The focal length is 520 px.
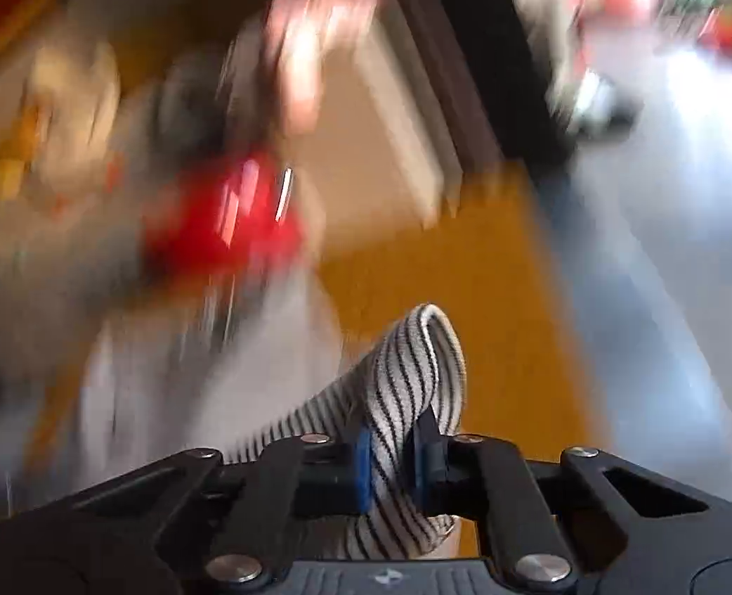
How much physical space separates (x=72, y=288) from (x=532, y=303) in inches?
47.14

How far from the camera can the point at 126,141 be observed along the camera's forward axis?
156.2cm

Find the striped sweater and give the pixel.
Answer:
[416,375]

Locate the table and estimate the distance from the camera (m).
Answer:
[473, 306], 0.342 m

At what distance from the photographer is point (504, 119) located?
1.332 m

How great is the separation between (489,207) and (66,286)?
3.722 feet

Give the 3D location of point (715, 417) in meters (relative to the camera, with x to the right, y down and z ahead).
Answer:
(0.597, 0.209, 0.735)

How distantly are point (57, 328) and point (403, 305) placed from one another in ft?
4.016

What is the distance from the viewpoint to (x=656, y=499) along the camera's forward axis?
7.1 centimetres

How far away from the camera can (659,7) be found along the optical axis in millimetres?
2528

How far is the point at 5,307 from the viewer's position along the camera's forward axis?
4.336 ft

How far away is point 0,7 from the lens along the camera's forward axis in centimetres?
147.8

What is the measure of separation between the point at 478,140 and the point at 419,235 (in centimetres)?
77.7

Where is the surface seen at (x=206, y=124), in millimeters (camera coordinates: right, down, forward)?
(-471, -501, 1422)

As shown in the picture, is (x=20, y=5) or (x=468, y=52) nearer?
(x=468, y=52)

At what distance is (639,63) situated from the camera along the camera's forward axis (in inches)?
80.61

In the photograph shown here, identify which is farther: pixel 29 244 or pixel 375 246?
pixel 29 244

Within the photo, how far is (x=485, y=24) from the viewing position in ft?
3.907

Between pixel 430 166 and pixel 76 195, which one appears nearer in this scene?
pixel 430 166
